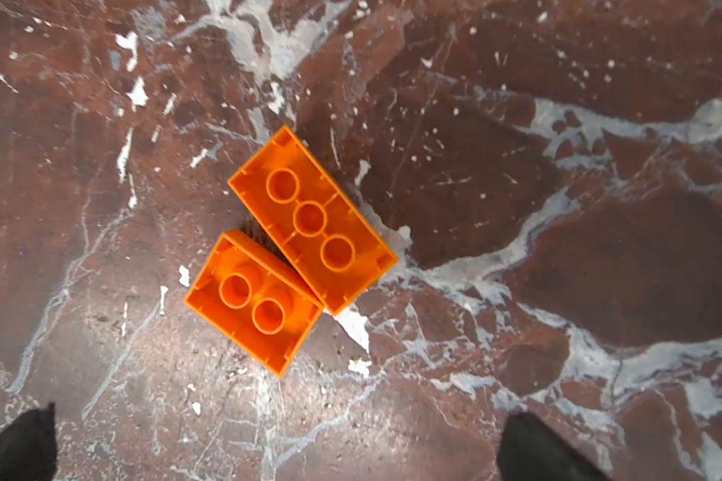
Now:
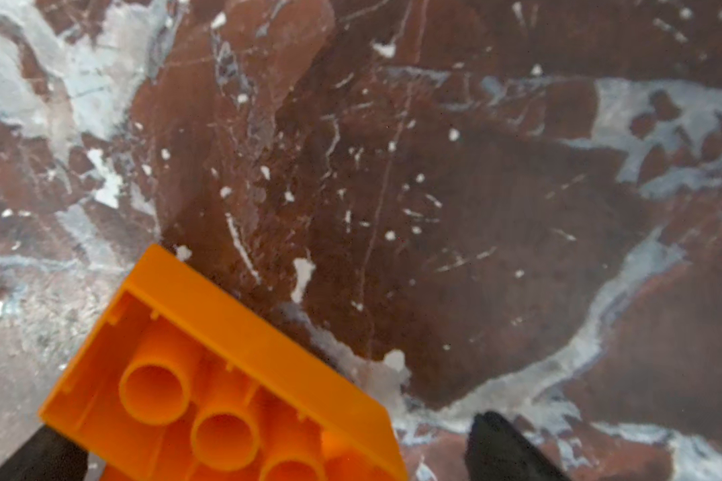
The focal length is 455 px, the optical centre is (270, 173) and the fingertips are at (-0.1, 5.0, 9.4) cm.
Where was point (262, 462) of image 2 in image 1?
[325, 236]
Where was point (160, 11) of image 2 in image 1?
[323, 25]
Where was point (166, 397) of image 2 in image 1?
[287, 189]
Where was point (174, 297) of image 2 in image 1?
[302, 144]
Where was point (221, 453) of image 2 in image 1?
[307, 226]
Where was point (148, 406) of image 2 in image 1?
[278, 192]
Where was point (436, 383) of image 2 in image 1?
[426, 252]
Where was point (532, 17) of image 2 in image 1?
[504, 61]
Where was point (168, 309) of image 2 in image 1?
[300, 143]
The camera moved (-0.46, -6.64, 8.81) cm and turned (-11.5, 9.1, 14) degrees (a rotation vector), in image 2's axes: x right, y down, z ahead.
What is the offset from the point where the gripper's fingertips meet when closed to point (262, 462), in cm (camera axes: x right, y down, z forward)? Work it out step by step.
In image 1: (325, 236)
Lens distortion: small
Without the rotation = (325, 236) rotated by (11.5, -9.1, -14) degrees = (255, 139)
Disparity in y = 139 - 462 = -323 px
Pixels from centre = 139 - 173 = -34 px
Depth = (focal length · move down - pixels from centre · move ahead) / disparity = (455 · (-6.64) - (-34) · 8.81) / (-323) = (-3021.2 - (-299.54)) / (-323) = -2721.66 / (-323) = 8.4 cm
Right of the camera ≈ -0.1 cm
Down from the camera ≈ 5.0 cm
From the fingertips = (right, down, depth) - fingertips = (-0.1, 5.0, 8.4) - (-0.1, 5.0, 9.4) = (0.0, 0.0, -1.0) cm
Would closing now pinch that exact spot? yes
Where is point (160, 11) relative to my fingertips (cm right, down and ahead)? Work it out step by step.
In image 1: (323, 25)
Lens distortion: small, but non-square pixels can throw off triangulation
Depth by eye ≈ 9.1 cm
Right of the camera ≈ -2.2 cm
Down from the camera ≈ -3.1 cm
From the fingertips = (right, down, depth) - fingertips = (-2.2, -3.1, 9.1) - (-0.1, 5.0, 9.4) = (-2.1, -8.1, -0.3) cm
Would closing now pinch that exact spot? no
